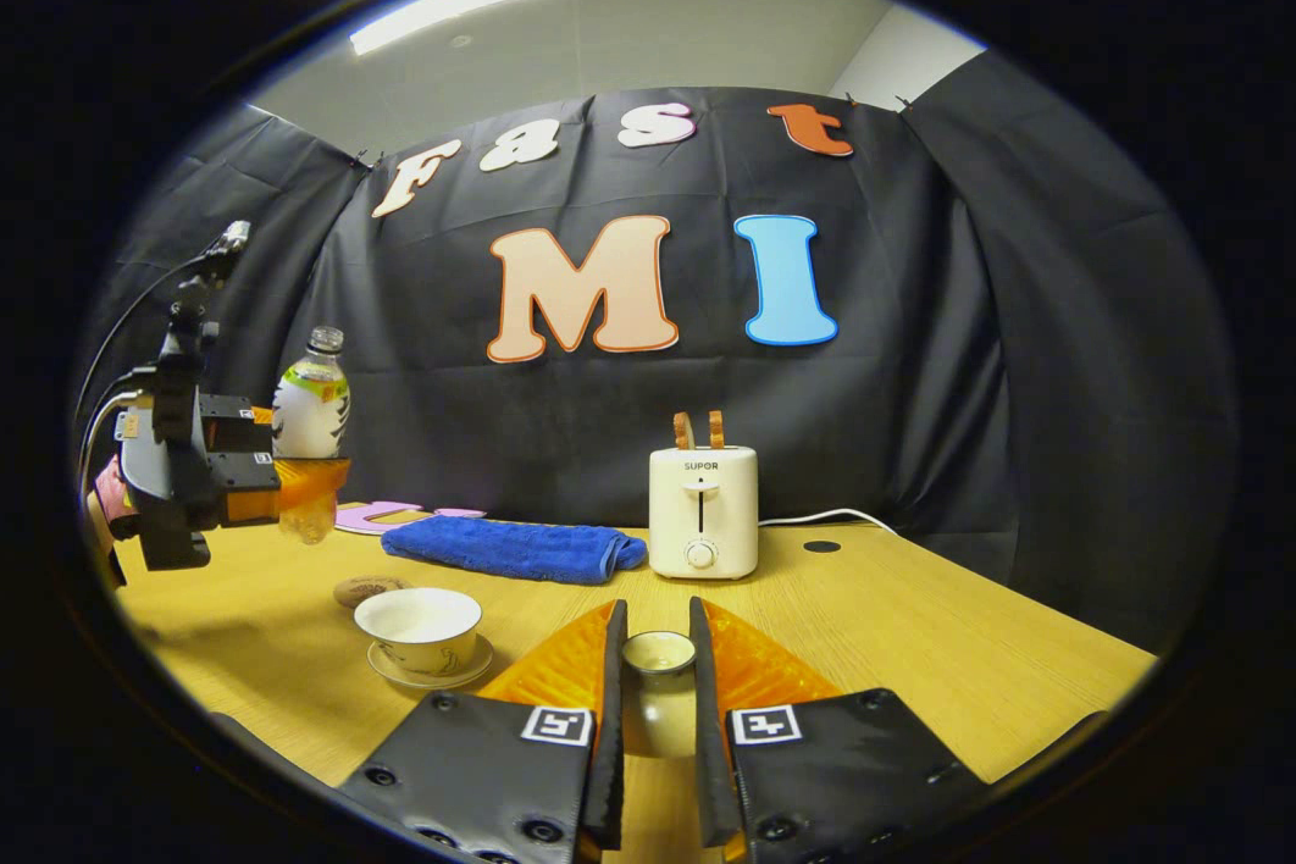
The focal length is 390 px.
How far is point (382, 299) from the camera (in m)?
0.846
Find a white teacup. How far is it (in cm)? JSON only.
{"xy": [422, 618], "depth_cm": 20.9}
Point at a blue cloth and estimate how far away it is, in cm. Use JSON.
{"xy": [569, 554], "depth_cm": 46.7}
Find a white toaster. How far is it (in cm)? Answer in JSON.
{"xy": [699, 477], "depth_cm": 42.8}
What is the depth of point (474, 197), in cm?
79.5
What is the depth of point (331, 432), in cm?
23.6
